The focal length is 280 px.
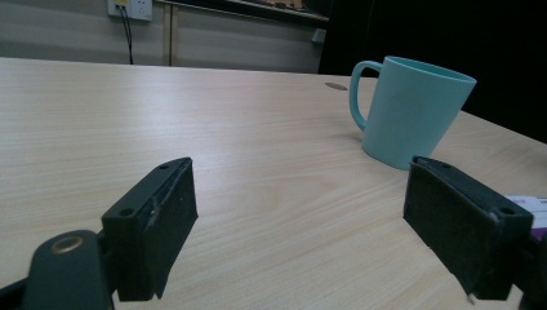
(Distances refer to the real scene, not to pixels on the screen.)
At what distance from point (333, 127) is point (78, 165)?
280 millimetres

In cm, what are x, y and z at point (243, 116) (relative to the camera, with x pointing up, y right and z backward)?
(4.6, -3.7, -34.0)

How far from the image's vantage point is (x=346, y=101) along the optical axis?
0.489m

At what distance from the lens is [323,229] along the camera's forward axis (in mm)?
198

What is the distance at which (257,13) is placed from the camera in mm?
1504

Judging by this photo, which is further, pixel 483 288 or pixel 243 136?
pixel 243 136

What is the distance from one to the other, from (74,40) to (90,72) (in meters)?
1.099

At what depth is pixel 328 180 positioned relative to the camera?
25.4 centimetres

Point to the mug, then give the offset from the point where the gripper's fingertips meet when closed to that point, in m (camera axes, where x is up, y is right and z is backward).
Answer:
(408,113), offset (0.048, 0.121, -0.157)

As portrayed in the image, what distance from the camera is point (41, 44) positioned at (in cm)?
115.0

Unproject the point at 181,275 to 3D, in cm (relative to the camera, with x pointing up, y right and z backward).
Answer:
(-6.3, -4.9, -14.6)

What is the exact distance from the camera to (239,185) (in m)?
0.223

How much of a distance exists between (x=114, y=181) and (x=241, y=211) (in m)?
0.094

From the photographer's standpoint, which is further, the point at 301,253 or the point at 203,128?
the point at 203,128

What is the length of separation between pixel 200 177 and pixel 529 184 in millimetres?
383

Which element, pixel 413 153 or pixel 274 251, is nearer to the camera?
pixel 274 251

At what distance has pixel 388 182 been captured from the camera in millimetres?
270

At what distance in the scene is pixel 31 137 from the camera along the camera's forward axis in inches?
8.84
